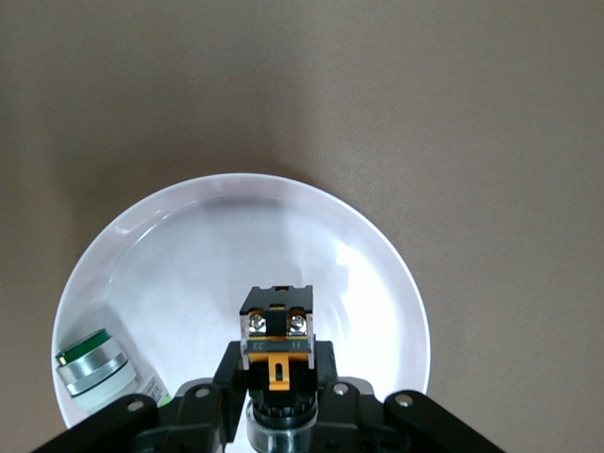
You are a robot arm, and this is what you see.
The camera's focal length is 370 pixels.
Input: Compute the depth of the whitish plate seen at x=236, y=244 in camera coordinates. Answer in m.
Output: 0.189
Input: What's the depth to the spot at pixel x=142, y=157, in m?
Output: 0.186
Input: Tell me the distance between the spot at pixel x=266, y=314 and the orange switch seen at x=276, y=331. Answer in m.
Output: 0.007
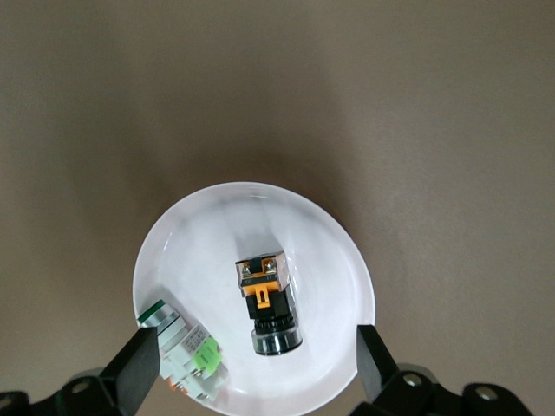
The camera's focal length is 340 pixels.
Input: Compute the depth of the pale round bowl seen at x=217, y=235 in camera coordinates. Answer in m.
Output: 0.262
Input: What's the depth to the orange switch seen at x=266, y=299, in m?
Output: 0.227
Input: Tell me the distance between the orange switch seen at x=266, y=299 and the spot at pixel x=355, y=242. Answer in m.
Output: 0.077
